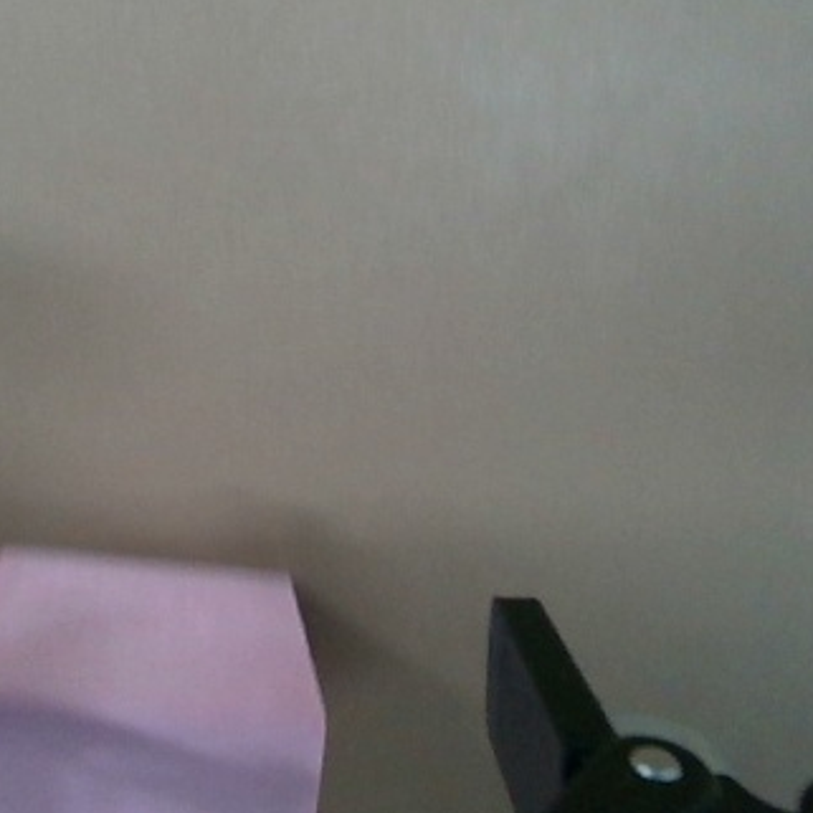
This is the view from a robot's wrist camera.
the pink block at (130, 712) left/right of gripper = left
